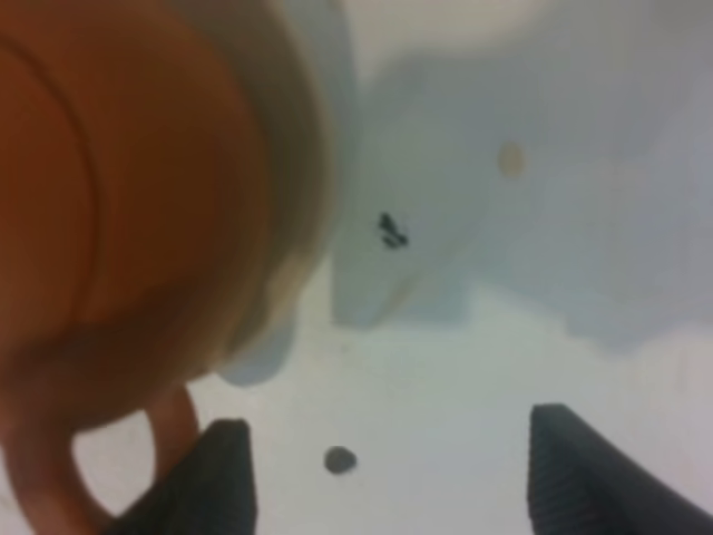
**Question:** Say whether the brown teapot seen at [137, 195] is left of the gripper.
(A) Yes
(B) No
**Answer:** (A)

